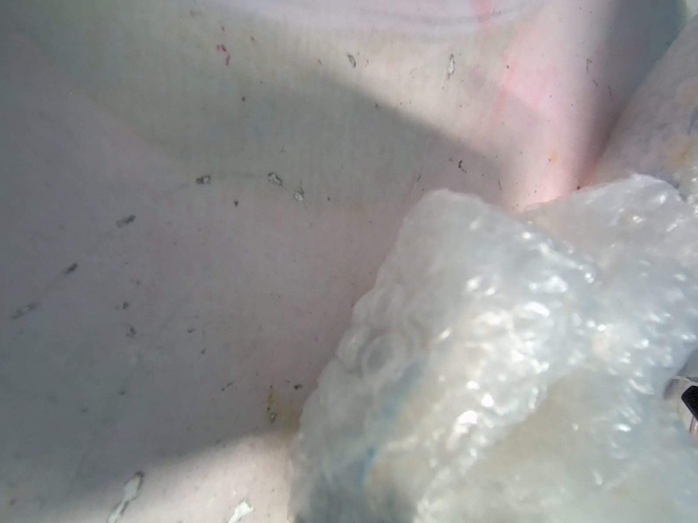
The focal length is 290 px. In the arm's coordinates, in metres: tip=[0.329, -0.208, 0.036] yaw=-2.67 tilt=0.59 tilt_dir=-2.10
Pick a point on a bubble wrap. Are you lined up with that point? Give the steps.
Bubble wrap: at (696, 131)
Spot straight below the gripper: (322, 404)
Gap right in the picture ≈ 0.172 m
Gap up in the picture ≈ 0.106 m
Picture right, in the arm's axes = (cos(yaw), sin(yaw)) = (cos(-2.67), sin(-2.67)) = (-0.891, -0.454)
Picture up, in the arm's axes = (-sin(yaw), cos(yaw)) = (0.454, -0.891)
Move = gap right × picture right + gap up × picture up = 0.172 × (-0.891, -0.454) + 0.106 × (0.454, -0.891) = (-0.105, -0.173) m
Target = tip + move = (0.329, -0.208) + (-0.105, -0.173) = (0.224, -0.381) m
Length of the move = √((-0.105)² + (-0.173)²) = 0.202 m
Lined up (within 0.02 m)? 0.202 ≥ 0.02, so no
